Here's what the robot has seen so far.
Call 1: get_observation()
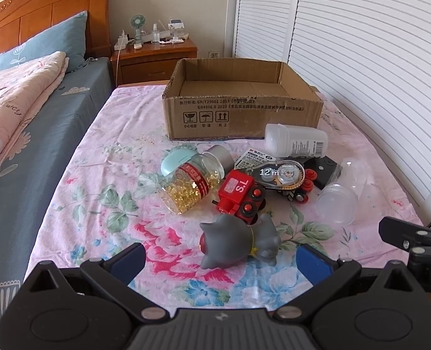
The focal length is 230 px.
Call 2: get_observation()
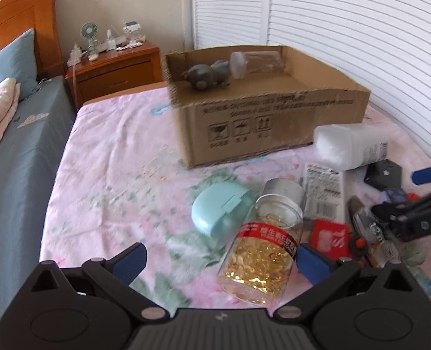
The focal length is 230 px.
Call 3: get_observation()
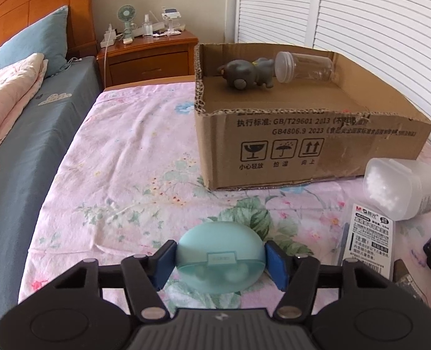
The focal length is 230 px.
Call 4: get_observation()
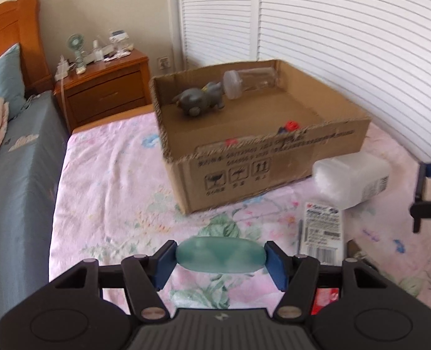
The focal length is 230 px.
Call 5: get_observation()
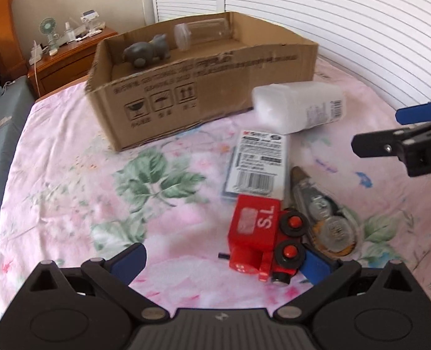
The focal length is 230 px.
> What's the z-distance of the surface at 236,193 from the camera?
17.6 cm
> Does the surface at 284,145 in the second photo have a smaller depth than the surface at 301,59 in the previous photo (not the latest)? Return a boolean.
true
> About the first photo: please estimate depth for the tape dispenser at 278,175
26.9 cm
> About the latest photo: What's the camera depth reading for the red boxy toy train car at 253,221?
14.0 cm
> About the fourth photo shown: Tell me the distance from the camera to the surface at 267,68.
39.0 cm
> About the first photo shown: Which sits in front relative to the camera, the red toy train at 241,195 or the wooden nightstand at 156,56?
the red toy train
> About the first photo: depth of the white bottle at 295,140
30.6 cm
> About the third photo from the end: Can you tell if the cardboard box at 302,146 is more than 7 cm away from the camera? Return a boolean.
true
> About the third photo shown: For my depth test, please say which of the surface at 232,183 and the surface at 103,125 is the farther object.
the surface at 103,125
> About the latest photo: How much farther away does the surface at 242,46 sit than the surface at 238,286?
23.3 cm
